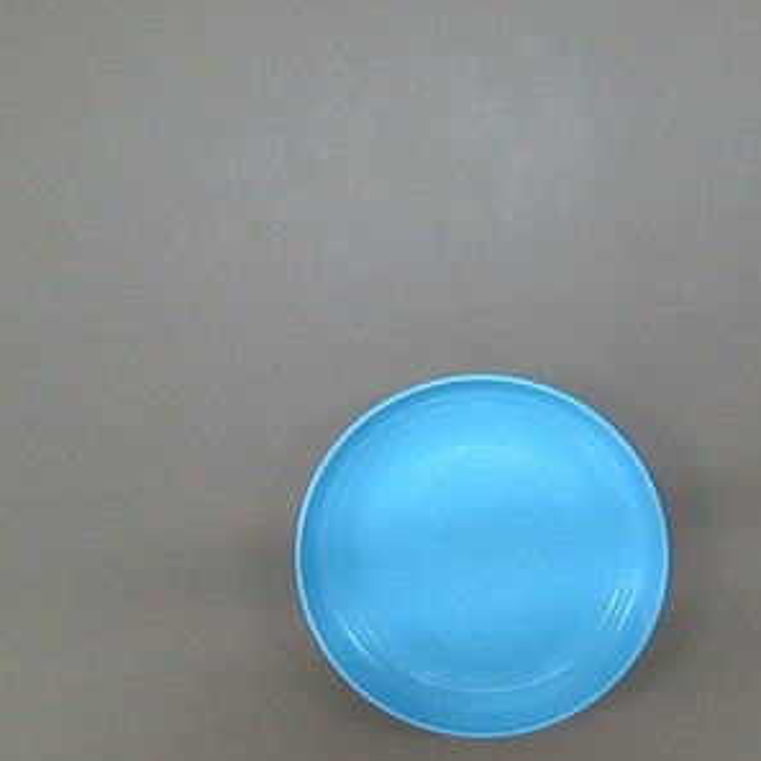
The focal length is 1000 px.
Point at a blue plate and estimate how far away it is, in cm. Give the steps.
Position in the image: (482, 529)
Endpoints: (298, 557), (667, 557)
Apparent size = 667 - 298 = 369 px
Actual size ~ 19.6 cm
Distance = focal length * actual size / apparent size = 1000 * 19.6 / 369 = 53.1 cm
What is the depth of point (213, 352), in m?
0.537
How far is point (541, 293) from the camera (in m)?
0.530
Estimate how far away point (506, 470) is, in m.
0.539
